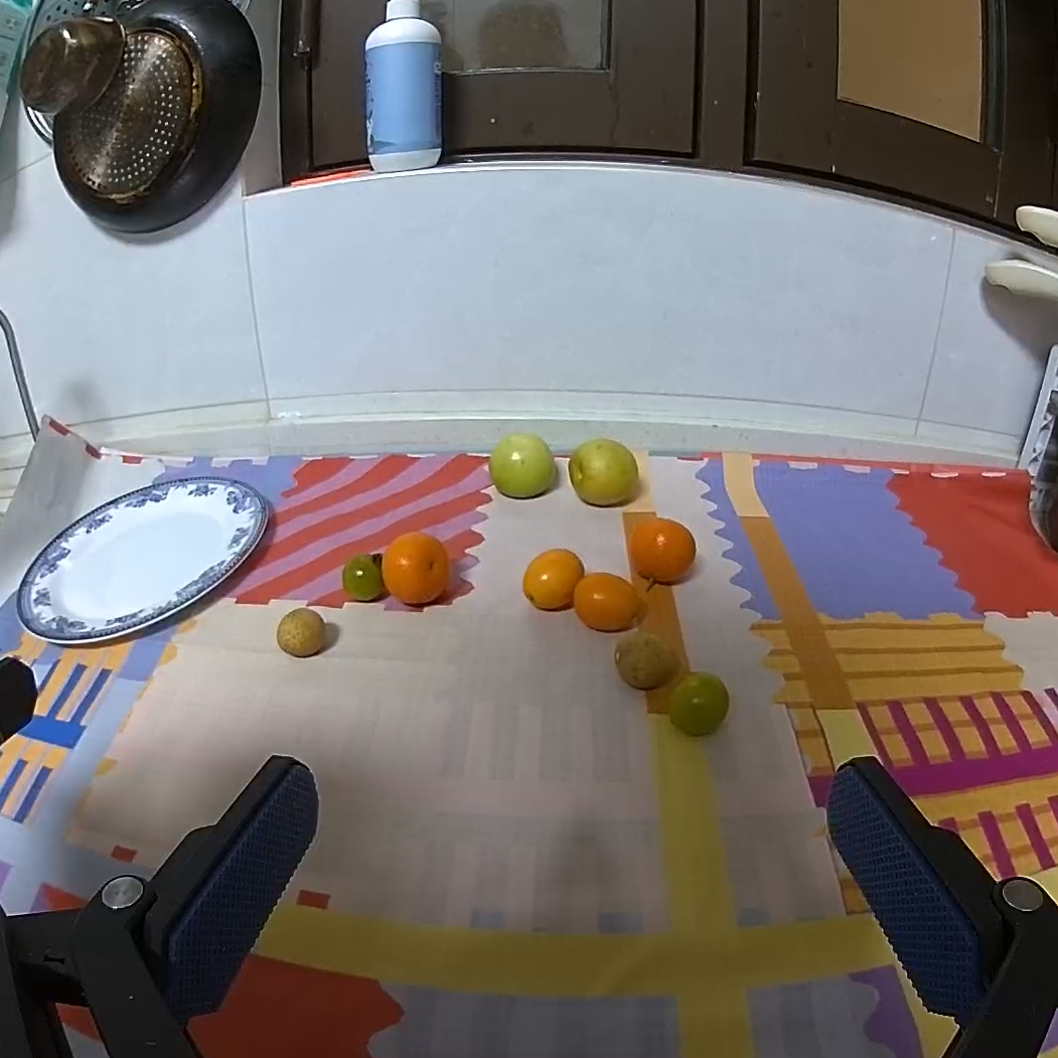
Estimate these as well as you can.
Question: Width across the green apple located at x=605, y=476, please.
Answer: about 5.0 cm

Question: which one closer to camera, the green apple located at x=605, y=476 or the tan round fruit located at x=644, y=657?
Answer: the tan round fruit

